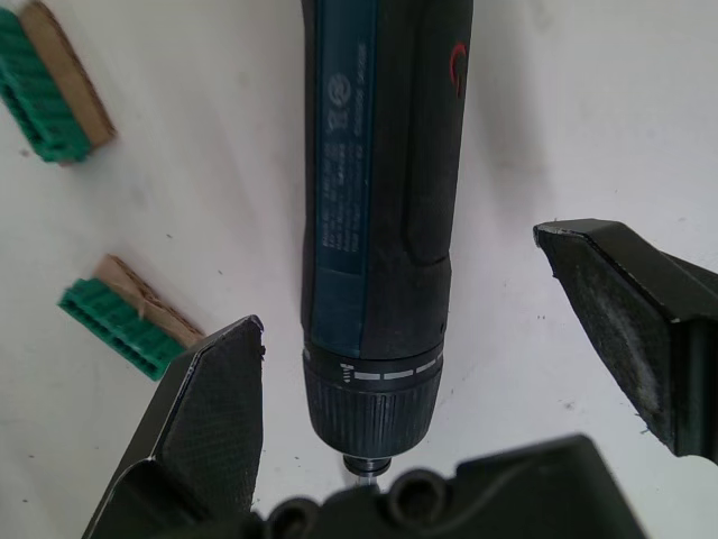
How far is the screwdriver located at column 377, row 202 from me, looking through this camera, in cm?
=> around 9.6 centimetres
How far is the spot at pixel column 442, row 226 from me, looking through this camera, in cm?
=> around 10.7 centimetres
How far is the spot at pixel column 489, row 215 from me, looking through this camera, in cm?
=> around 12.8 centimetres
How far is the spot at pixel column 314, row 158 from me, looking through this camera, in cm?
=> around 9.8 centimetres
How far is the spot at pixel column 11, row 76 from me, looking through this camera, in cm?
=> around 13.2 centimetres
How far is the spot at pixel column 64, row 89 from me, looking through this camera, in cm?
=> around 14.2 centimetres
